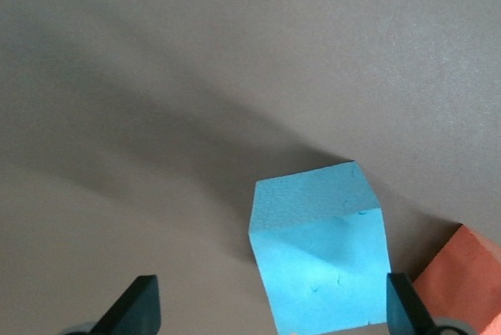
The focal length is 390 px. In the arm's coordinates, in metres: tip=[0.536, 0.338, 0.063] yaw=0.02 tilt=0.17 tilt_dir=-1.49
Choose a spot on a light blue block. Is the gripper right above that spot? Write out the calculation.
Light blue block: at (315, 230)
Where the gripper would land: (275, 268)
Offset right in the image ≈ 0.018 m
Offset up in the image ≈ 0.018 m
Image right, in the arm's axes = (cos(yaw), sin(yaw)) = (cos(0.02), sin(0.02)) = (1.000, 0.020)
Image up, in the arm's axes = (-sin(yaw), cos(yaw)) = (-0.020, 1.000)
Move = offset right × image right + offset up × image up = 0.018 × (1.000, 0.020) + 0.018 × (-0.020, 1.000) = (0.018, 0.018) m
New position = tip + move = (0.536, 0.338) + (0.018, 0.018) = (0.554, 0.356) m
Length of the move = √(0.018² + 0.018²) = 0.025 m
Lined up (within 0.02 m)? 0.025 ≥ 0.02, so no
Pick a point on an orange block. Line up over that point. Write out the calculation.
Orange block: at (475, 283)
Where the gripper would land: (275, 268)
Offset right in the image ≈ 0.103 m
Offset up in the image ≈ -0.028 m
Image right, in the arm's axes = (cos(yaw), sin(yaw)) = (cos(0.02), sin(0.02)) = (1.000, 0.020)
Image up, in the arm's axes = (-sin(yaw), cos(yaw)) = (-0.020, 1.000)
Move = offset right × image right + offset up × image up = 0.103 × (1.000, 0.020) + (-0.028) × (-0.020, 1.000) = (0.104, -0.026) m
New position = tip + move = (0.536, 0.338) + (0.104, -0.026) = (0.640, 0.312) m
Length of the move = √(0.104² + (-0.026)²) = 0.107 m
Lined up to begin with (within 0.02 m)? 0.107 ≥ 0.02, so no
